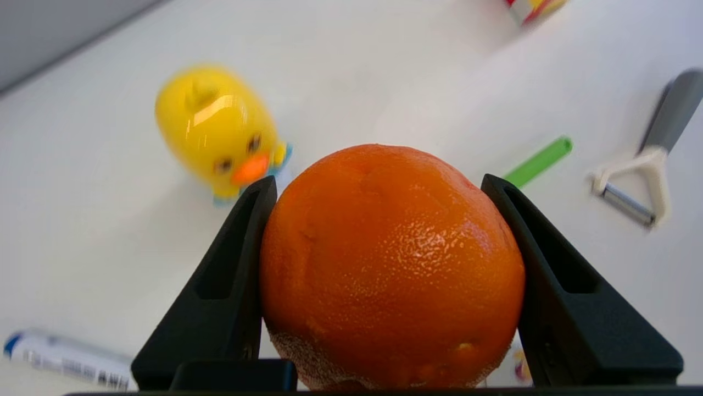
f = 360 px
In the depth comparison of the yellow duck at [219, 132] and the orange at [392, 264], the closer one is the orange.
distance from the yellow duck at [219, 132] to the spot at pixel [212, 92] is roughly 0.7 inches
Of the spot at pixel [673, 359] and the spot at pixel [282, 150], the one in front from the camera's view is the spot at pixel [673, 359].
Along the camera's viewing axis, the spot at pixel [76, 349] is 9.0 inches out.
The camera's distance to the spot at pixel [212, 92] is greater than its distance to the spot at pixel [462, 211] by 3.0 inches.
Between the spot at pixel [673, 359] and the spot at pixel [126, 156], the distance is 12.0 inches.
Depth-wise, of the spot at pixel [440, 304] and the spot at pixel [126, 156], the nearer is the spot at pixel [440, 304].
